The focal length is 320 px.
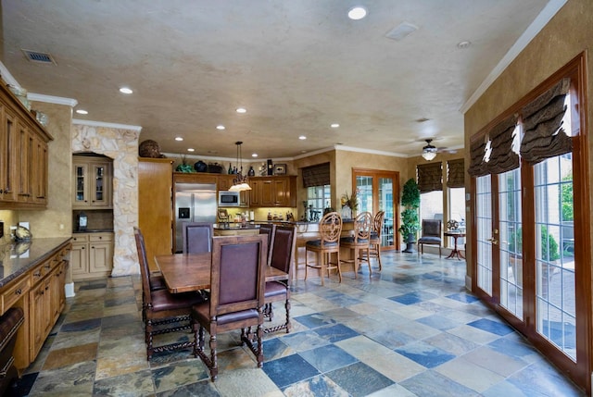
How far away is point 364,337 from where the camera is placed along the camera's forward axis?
10.2ft

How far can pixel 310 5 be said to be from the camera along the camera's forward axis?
2332 millimetres

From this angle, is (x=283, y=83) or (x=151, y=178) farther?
(x=151, y=178)

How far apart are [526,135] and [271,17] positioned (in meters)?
2.29

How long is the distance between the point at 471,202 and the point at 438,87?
1.69m

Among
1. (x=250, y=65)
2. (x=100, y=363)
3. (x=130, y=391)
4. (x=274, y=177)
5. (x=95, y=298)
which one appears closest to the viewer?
(x=130, y=391)

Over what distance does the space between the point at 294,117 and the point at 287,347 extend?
11.8 ft

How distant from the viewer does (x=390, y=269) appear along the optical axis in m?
6.36

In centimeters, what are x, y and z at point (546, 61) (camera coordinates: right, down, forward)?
(198, -108, 253)

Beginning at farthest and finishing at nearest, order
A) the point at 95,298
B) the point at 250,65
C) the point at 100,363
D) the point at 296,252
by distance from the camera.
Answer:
the point at 296,252, the point at 95,298, the point at 250,65, the point at 100,363

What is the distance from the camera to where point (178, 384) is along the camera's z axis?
2.30 meters

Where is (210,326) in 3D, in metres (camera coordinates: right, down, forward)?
(-0.61, 0.91, 2.28)

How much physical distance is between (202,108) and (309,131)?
7.43 feet

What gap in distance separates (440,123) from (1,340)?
6.23 metres

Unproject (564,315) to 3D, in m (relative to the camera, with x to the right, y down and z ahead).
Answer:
(2.08, 0.91, 2.48)

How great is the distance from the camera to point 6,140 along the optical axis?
2.88 m

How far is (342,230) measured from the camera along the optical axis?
6.04 m

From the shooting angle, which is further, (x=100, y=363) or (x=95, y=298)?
(x=95, y=298)

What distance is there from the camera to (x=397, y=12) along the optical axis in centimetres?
244

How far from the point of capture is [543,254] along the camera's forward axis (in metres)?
2.78

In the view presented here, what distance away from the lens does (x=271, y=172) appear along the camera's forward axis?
9406mm

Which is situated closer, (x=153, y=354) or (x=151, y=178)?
(x=153, y=354)

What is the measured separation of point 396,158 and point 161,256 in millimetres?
7123
